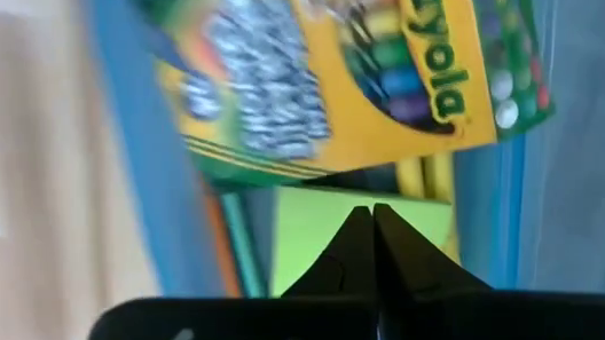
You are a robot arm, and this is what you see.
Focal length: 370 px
* **the surface at column 532, row 211 to the crayon box @ column 350, row 60 straight line (mm):** 135
* **the surface at column 573, row 55 or the surface at column 244, row 116 farther away:** surface at column 573, row 55
* **the surface at column 529, row 234 vs the crayon box @ column 350, row 60 nearer:** crayon box @ column 350, row 60
* **the surface at column 462, row 211 observed depth (mm):** 163
* **deeper of the surface at column 423, row 259 and the surface at column 532, row 211:** surface at column 532, row 211
* **estimated depth of the surface at column 515, row 181 (mm):** 168
